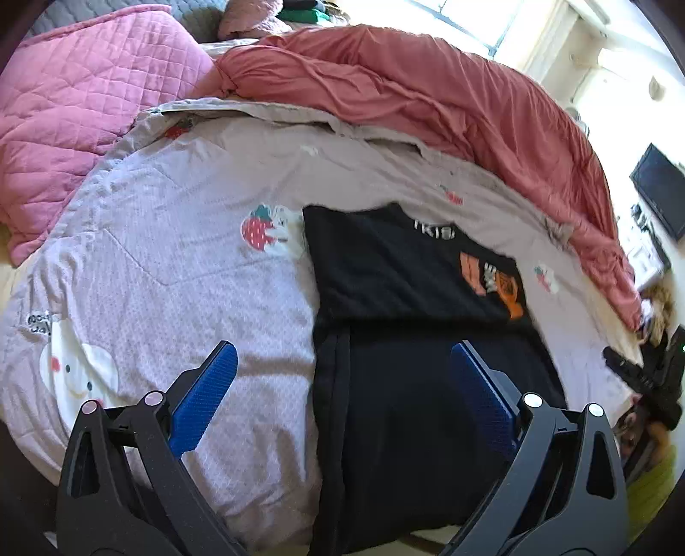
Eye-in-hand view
- distance from camera to the spot at column 519, row 250: 50.4 centimeters
- the spot at column 131, row 359 depth estimate: 16.4 centimeters
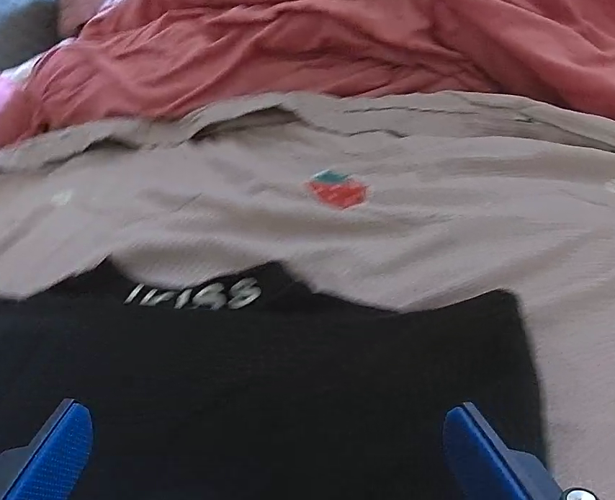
- distance from camera to the spot at column 54, row 375: 21.3 centimeters
- the spot at column 91, row 398 depth estimate: 20.4 centimeters
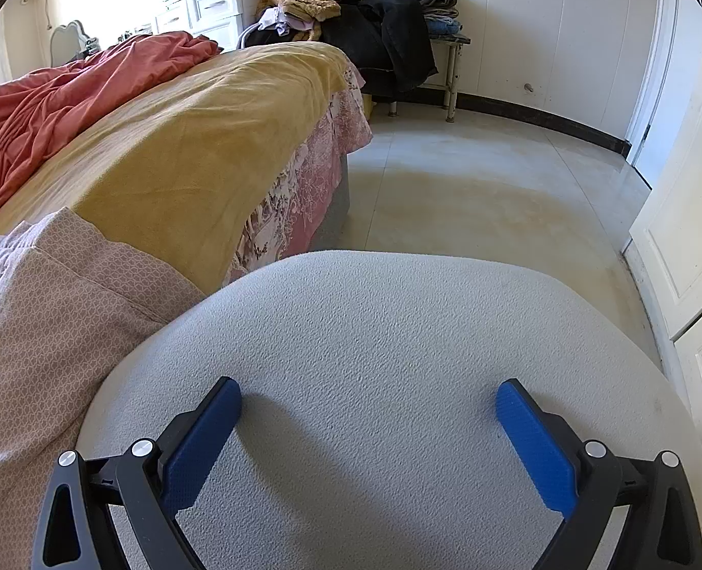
- distance from camera to the spot at column 571, row 194: 93.5 centimeters
- the spot at column 604, row 173 depth estimate: 106.0 centimeters
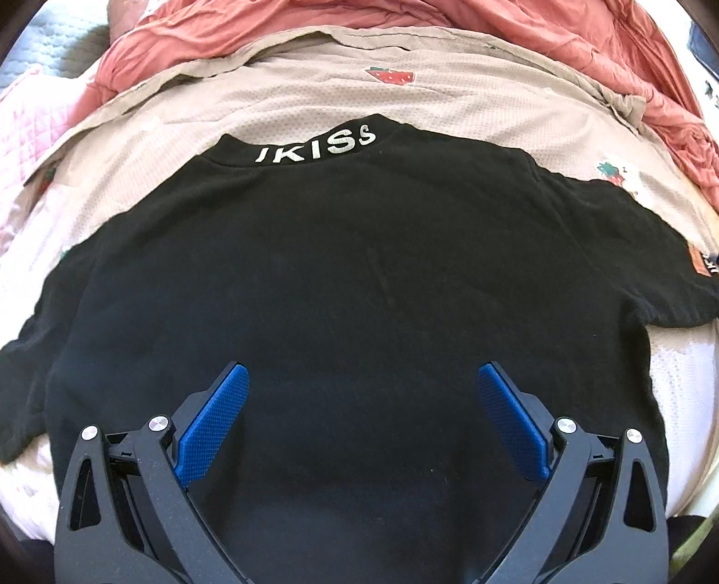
- distance from camera to the spot at column 153, row 292: 13.9 centimeters
- the spot at column 368, row 129 depth estimate: 19.6 centimeters
